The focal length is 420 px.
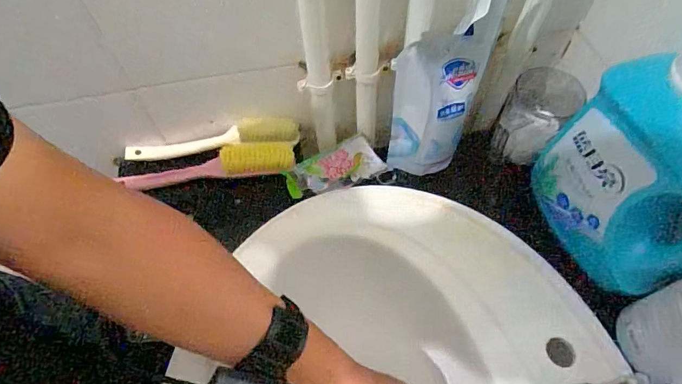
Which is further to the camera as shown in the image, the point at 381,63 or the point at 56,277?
the point at 381,63

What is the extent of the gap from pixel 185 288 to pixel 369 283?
0.238 meters

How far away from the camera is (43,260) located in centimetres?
25.6

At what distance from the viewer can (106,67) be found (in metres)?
0.444

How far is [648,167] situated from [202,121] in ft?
1.527

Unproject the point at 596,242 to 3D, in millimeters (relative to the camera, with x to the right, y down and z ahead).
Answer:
(260, 52, 428)

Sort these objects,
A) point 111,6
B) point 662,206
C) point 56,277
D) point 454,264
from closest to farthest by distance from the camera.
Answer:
1. point 56,277
2. point 662,206
3. point 111,6
4. point 454,264

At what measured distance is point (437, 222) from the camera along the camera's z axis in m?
0.475

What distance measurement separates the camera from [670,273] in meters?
0.384

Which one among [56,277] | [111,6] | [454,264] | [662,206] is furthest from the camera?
[454,264]

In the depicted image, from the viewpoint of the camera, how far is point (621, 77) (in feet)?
1.164

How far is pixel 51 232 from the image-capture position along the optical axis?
0.812 feet

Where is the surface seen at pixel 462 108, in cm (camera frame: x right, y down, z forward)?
(12.6, -8.6, 43.6)

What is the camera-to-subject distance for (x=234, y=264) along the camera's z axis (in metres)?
0.335

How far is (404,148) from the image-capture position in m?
0.488

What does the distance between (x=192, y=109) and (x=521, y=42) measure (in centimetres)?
38.3

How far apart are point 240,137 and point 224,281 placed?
0.249 meters

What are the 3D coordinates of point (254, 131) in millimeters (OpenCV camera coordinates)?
(-109, -76, 531)

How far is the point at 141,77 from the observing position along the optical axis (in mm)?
466

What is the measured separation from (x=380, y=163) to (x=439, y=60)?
15.1cm

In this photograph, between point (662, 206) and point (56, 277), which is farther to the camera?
point (662, 206)

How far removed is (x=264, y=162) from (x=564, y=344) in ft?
1.245

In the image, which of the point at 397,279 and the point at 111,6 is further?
the point at 397,279
